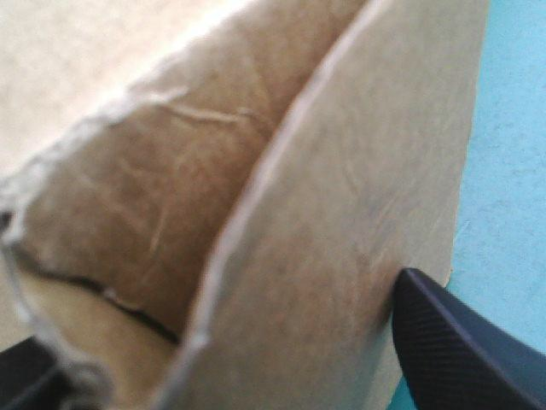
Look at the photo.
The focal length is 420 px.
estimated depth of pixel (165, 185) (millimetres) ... 71
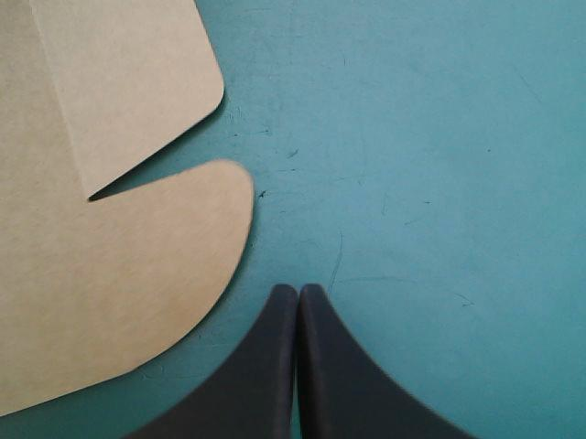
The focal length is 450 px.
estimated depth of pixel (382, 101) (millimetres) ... 293
